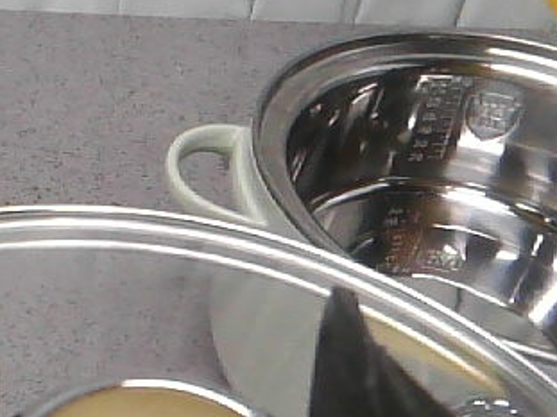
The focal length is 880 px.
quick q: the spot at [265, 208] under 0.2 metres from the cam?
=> Nope
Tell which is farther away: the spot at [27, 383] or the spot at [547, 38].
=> spot at [547, 38]
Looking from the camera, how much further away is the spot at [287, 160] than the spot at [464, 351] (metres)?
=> 0.186
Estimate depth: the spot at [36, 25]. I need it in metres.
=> 0.711
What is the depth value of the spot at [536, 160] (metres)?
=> 0.491
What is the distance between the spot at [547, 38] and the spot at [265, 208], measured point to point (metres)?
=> 0.551
